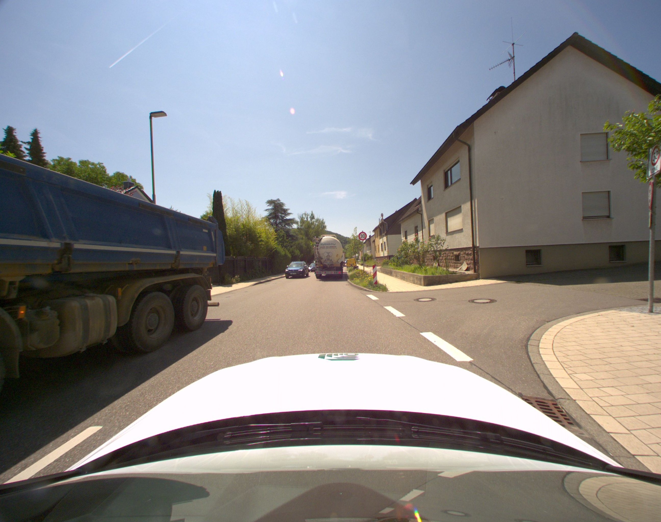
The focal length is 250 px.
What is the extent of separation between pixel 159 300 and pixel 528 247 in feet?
47.8

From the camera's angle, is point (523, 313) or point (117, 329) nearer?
point (117, 329)

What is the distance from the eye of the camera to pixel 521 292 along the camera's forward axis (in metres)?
8.25

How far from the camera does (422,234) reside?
828 inches

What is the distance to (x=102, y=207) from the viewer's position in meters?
3.48

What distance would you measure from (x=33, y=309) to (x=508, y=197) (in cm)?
1529

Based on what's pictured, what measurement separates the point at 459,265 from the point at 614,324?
9994 mm

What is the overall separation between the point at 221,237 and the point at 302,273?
17202mm

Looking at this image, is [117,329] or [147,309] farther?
[147,309]

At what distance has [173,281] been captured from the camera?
4990 millimetres

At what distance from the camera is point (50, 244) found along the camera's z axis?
9.12 ft

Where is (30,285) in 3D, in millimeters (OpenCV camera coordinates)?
(-3618, 307, 2934)

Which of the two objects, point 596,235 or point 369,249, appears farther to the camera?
point 369,249

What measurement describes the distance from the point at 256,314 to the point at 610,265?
15983mm

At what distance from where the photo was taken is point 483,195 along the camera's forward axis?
1197cm

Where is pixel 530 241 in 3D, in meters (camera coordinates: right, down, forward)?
(9.35, -0.84, 11.84)

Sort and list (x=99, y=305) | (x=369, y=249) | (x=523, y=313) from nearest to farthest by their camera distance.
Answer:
(x=99, y=305), (x=523, y=313), (x=369, y=249)

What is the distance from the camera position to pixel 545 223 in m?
11.8

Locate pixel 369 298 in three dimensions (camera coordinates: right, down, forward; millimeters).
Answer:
(1398, 1548, 10040)

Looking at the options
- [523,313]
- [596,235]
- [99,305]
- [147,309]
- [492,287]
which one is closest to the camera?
[99,305]

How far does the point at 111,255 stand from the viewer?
3.64 m

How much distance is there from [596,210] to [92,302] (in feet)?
59.2

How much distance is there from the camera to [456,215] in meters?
14.6
